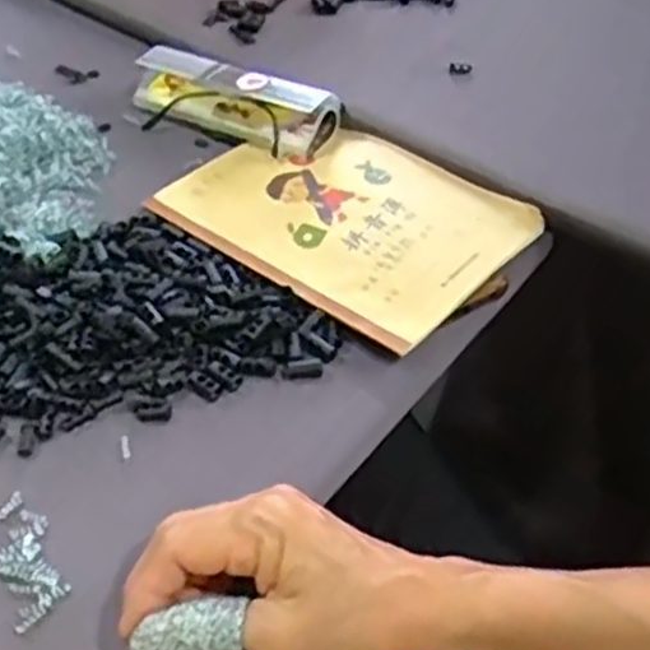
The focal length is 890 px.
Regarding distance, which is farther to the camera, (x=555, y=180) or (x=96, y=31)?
(x=555, y=180)

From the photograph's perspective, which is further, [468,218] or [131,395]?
[468,218]

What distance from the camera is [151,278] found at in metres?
0.526

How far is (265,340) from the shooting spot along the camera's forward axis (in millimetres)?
492

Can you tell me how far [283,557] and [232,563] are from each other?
0.068ft

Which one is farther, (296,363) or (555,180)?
(555,180)

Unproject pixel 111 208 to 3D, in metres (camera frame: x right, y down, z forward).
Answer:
(-0.137, -0.075, 0.583)

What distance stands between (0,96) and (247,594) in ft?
1.461

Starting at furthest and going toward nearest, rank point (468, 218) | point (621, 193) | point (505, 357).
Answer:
point (621, 193) > point (505, 357) > point (468, 218)

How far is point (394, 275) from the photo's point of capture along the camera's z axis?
513 mm

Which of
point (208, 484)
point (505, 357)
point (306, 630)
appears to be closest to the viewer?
point (306, 630)

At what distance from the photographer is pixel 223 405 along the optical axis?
47.5 centimetres

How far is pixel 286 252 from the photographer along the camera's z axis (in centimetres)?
53.7

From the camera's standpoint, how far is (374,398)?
0.482 metres

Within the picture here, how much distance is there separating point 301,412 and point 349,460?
0.117 feet

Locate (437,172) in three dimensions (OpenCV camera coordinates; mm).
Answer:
(75, -101, 584)

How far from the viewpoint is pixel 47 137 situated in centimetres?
62.5

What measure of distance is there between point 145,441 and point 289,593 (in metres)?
0.142

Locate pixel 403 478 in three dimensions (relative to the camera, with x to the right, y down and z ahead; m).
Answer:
(0.051, 0.098, 0.584)

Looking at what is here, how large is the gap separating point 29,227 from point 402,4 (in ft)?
1.206

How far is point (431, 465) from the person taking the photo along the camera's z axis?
59.5 cm

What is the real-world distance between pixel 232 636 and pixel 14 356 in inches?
8.52

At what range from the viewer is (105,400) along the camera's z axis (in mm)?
475
